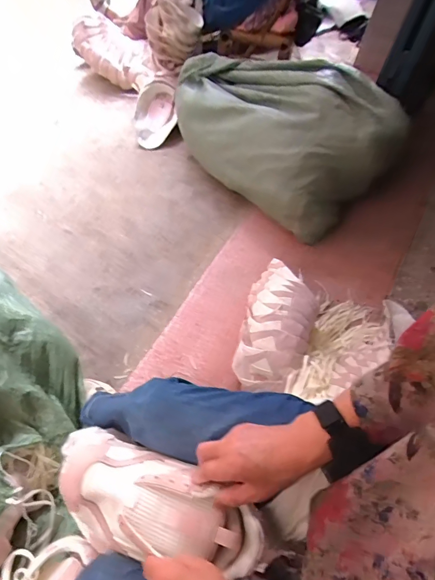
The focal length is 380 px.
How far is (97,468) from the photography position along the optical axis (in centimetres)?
41.4

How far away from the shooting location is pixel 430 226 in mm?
1259

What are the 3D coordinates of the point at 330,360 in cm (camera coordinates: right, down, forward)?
(27.9, 17.5, 92.2)

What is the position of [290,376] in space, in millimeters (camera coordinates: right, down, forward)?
(165, 196, 840)

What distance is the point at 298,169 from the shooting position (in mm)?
1095

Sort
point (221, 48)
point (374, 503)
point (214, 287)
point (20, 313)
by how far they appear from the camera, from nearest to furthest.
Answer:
point (374, 503) < point (20, 313) < point (214, 287) < point (221, 48)

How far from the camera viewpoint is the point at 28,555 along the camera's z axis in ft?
1.68

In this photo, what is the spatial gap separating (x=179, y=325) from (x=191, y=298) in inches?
3.72

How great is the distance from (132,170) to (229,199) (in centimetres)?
39.6

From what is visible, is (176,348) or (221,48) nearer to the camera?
(176,348)

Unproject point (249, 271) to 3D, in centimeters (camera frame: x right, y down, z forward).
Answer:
(9.9, -5.4, 115.7)

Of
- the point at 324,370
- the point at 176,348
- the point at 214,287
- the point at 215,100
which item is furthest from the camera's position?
the point at 215,100

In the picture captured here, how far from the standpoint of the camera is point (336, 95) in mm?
1086

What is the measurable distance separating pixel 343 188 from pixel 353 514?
38.96 inches

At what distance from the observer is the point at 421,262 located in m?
1.23

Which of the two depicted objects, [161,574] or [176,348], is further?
[176,348]

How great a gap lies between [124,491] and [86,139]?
147.4cm

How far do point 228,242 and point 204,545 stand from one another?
932 millimetres

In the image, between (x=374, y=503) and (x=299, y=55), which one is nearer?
(x=374, y=503)

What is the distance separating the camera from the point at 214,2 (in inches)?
58.67

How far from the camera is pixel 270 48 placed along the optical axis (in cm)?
163.7

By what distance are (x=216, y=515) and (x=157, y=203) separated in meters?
1.07

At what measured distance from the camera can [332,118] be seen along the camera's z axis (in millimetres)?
1068
